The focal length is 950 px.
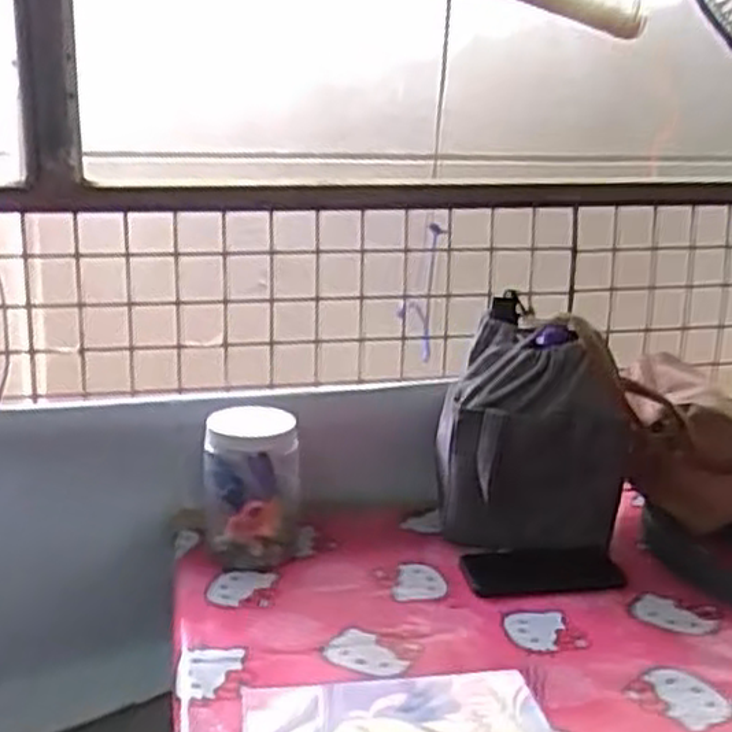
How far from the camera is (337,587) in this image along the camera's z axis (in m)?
0.99

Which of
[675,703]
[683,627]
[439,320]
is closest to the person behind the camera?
[675,703]

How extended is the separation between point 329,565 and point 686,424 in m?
0.42

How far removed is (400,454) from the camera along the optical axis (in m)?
1.13

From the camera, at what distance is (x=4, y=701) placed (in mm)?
1069

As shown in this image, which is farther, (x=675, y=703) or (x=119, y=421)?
(x=119, y=421)

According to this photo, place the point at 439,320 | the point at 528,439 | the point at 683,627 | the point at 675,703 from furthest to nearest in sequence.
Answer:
the point at 439,320 > the point at 528,439 > the point at 683,627 > the point at 675,703

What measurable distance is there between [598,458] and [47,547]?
0.63 m

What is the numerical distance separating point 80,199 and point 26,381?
22.1 centimetres

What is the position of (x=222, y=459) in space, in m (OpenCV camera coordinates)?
(-0.158, 0.103, 1.042)

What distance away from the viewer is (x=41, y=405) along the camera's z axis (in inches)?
41.99

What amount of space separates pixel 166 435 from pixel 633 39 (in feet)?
5.74

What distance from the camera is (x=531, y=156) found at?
280.0 centimetres

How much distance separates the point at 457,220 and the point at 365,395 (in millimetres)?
245

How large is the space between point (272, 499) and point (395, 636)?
21.5 centimetres

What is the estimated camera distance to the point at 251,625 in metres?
0.92

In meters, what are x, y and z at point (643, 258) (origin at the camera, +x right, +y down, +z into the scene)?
(0.357, -0.138, 1.225)

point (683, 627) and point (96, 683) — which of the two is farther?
point (96, 683)

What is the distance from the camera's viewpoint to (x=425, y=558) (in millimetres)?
1048

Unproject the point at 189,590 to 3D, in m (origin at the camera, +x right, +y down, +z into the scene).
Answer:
(-0.179, 0.228, 0.966)

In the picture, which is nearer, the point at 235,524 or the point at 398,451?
the point at 235,524

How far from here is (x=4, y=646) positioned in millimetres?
1069

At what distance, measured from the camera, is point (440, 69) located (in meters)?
2.18
